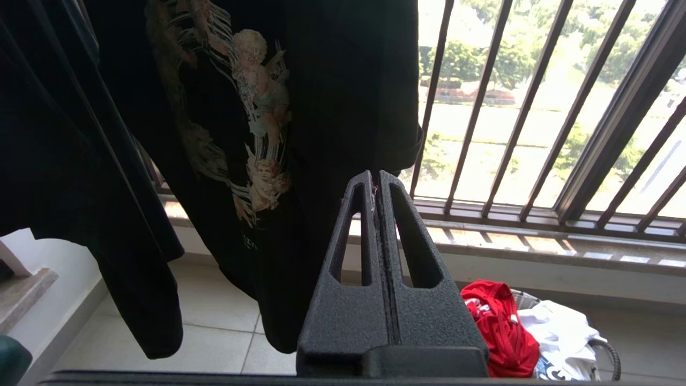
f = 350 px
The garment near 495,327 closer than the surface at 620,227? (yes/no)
yes

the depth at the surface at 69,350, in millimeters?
around 1125 mm

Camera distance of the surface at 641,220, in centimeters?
around 110.0 cm

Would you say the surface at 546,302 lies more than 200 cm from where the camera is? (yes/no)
no

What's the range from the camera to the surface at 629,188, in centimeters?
around 101.8 cm

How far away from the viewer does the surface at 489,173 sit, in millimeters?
around 1085 mm

